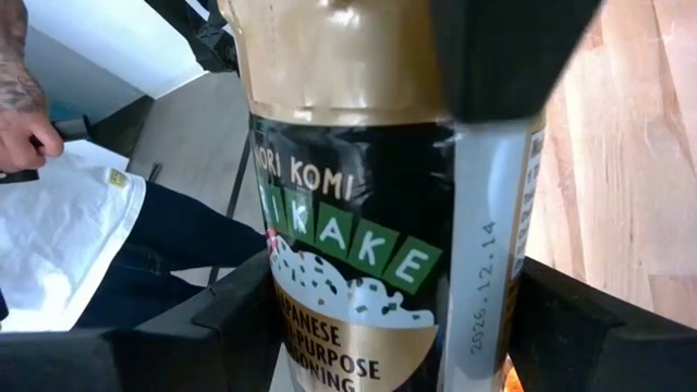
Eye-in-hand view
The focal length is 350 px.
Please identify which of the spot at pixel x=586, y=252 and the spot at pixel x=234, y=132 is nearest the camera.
The spot at pixel x=586, y=252, by the look of it.
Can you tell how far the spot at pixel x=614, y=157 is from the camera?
Roughly 33.9 cm.
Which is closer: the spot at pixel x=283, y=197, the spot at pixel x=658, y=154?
The spot at pixel x=283, y=197, I think.
